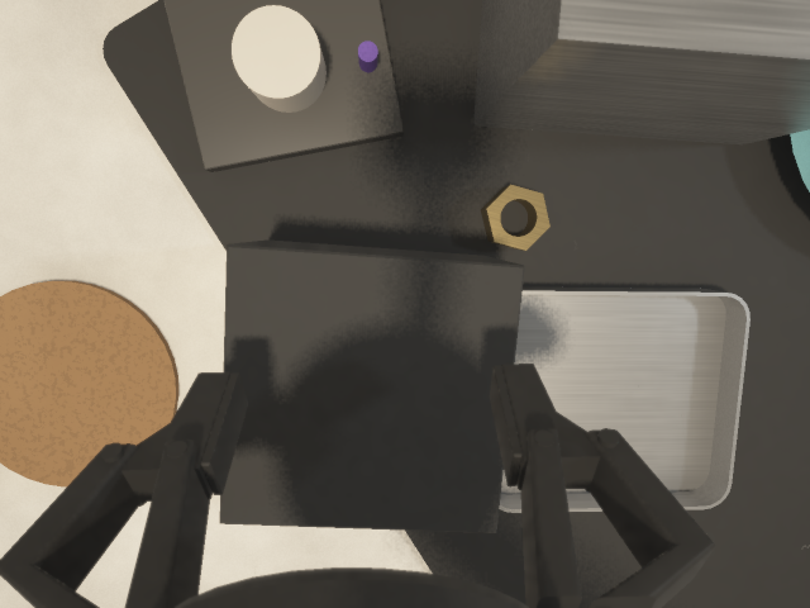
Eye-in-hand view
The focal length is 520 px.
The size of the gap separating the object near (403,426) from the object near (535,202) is 0.7 cm.
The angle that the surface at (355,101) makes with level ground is 0 degrees.
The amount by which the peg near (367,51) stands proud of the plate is 1.4 cm.
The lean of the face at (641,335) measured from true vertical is 90 degrees.
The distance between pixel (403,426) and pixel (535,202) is 11.4 cm.
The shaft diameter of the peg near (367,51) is 0.8 cm.
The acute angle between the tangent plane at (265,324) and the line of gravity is 90 degrees.
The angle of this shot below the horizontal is 81 degrees.
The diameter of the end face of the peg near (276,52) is 3.3 cm.
